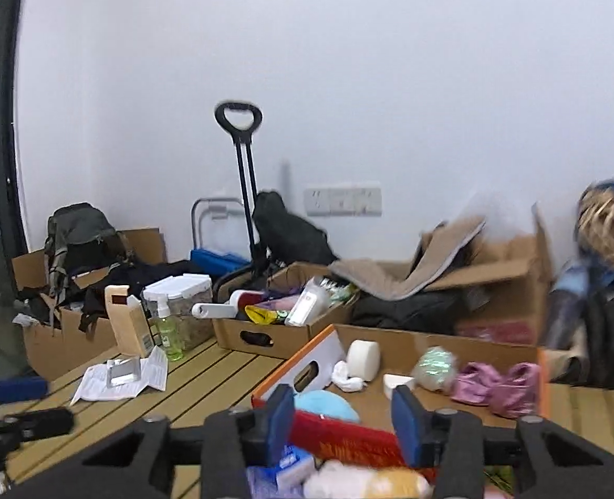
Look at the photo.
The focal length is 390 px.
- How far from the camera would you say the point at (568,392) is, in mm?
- Roughly 437 millimetres
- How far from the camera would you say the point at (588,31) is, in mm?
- Roughly 733 millimetres
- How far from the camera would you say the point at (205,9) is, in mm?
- Roughly 1277 millimetres
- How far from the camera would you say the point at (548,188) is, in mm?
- Roughly 896 millimetres
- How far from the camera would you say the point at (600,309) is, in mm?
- Roughly 507 millimetres
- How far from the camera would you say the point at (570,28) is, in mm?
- Roughly 758 millimetres
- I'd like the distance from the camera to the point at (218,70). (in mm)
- Roughly 1310 millimetres
